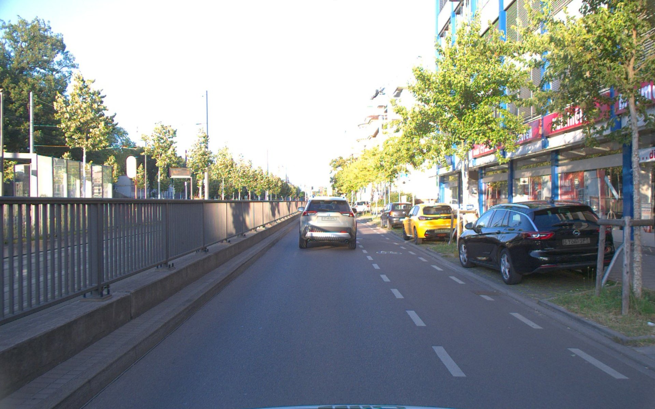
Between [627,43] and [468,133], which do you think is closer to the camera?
[627,43]

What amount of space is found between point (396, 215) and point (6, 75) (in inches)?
2176

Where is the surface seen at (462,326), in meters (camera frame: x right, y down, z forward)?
(1.62, 1.50, 6.93)

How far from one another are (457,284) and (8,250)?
824 cm

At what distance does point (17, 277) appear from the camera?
420 cm

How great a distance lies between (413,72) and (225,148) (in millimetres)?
37668

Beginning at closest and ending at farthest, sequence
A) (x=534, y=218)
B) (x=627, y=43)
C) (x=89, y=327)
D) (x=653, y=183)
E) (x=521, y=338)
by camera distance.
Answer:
(x=89, y=327) < (x=521, y=338) < (x=627, y=43) < (x=534, y=218) < (x=653, y=183)

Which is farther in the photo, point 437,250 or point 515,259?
point 437,250

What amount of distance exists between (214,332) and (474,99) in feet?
40.7

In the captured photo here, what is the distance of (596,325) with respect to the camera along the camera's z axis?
6.87 metres

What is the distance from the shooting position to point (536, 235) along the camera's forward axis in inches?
380

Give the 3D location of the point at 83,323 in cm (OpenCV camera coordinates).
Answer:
(-221, 103, 488)

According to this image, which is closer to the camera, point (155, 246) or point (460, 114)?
point (155, 246)

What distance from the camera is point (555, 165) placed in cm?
2068

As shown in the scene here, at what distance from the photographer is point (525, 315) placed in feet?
25.4

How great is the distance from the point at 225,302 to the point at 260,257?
6.27 metres

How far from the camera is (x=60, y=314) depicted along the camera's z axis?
4.98 m

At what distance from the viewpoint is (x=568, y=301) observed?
8148 mm

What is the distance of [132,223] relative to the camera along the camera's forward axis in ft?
22.1

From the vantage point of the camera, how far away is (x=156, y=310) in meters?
6.77

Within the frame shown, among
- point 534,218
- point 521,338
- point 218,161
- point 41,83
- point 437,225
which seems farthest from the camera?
point 41,83

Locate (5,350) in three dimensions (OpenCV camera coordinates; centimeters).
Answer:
(-225, 98, 378)

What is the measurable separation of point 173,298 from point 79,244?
2.62 metres
